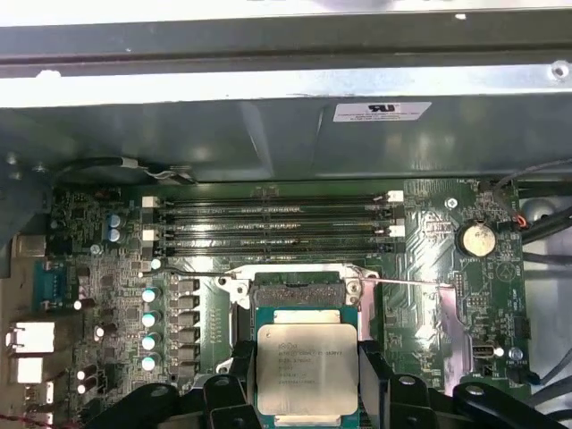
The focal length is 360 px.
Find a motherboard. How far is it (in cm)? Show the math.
Position in the image: (167, 274)
Edges: (33, 307), (523, 279)
Span in the image = √((523 − 33)² + (307 − 279)²) = 491 px
True span ≈ 30.5 cm
Depth = focal length × true span ÷ span in the image = 360 × 30.5 ÷ 491 = 22.4 cm
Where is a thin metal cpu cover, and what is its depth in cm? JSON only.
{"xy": [307, 365], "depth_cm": 15.0}
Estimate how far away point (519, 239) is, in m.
0.223
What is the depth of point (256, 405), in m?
0.150
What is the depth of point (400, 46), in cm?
7.9
